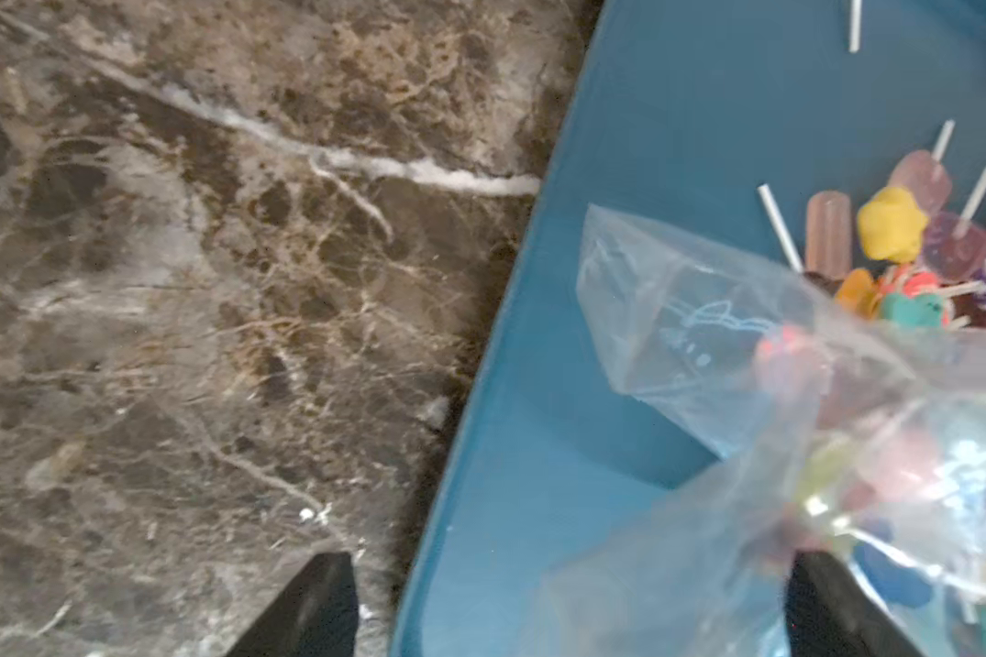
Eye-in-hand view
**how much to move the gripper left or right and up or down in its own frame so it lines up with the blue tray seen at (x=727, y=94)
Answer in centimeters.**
Right 4.9 centimeters, then up 3.9 centimeters

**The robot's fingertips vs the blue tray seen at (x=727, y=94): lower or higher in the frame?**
Lower

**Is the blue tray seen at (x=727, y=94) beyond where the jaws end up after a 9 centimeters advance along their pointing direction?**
Yes

